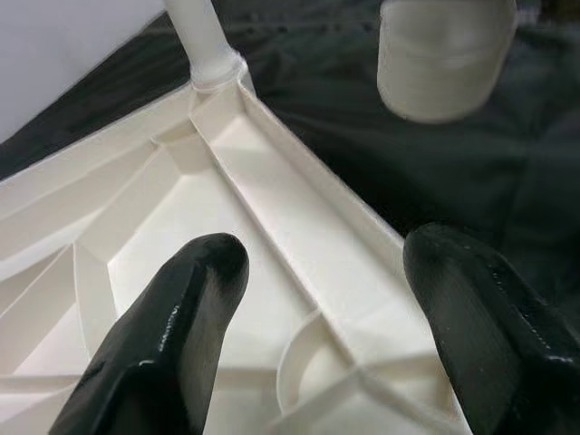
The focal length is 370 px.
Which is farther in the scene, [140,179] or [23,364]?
[140,179]

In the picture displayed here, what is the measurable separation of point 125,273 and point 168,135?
114 mm

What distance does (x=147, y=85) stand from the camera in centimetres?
42.7

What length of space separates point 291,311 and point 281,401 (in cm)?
4.0

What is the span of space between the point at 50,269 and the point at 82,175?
83 mm

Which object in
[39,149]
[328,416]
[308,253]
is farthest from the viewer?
[39,149]

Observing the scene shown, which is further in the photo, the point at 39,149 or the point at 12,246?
the point at 39,149

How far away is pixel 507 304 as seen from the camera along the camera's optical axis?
6.1 cm

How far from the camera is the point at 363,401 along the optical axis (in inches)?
5.12

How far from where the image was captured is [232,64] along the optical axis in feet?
0.918

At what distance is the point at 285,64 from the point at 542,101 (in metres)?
0.240

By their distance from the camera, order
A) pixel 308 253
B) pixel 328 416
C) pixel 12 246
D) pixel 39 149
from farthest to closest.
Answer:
pixel 39 149, pixel 12 246, pixel 308 253, pixel 328 416

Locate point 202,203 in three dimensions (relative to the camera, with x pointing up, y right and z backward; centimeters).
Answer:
(0.9, -6.4, -24.6)

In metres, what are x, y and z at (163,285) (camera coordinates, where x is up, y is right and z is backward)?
(-0.013, -0.025, -0.069)

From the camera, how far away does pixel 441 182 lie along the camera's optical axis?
0.225 metres

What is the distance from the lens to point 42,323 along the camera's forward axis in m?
0.207

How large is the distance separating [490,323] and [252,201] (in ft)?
0.581

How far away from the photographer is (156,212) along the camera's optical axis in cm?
25.4

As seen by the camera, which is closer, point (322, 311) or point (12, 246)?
point (322, 311)

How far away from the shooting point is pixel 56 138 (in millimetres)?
388

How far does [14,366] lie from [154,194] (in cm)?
12.7

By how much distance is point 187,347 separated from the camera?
0.061 m

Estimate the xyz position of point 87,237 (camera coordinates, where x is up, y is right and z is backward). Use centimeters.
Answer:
(-1.4, -13.6, -23.5)
